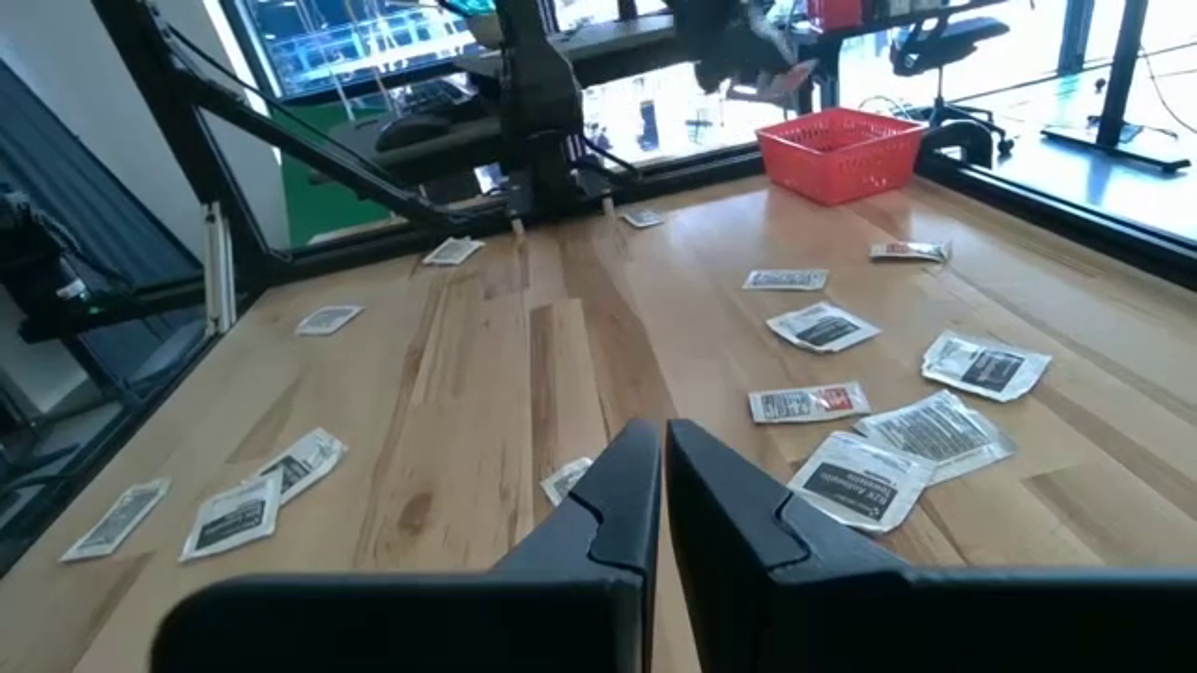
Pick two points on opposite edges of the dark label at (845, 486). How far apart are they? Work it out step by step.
Real size ≈ 3.6 cm
Opposite edges: (814, 472), (889, 506)
Apparent size = √((889 - 814)² + (506 - 472)²) = 82 px
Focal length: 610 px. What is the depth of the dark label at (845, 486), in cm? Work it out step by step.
Distance = focal length × real size / apparent size = 610 × 3.6 / 82 = 26.8 cm
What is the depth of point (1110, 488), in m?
0.255
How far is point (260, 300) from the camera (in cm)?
66.9
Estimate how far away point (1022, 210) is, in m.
0.490
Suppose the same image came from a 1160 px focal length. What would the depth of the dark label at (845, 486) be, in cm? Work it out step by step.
Distance = focal length × real size / apparent size = 1160 × 3.6 / 82 = 50.9 cm
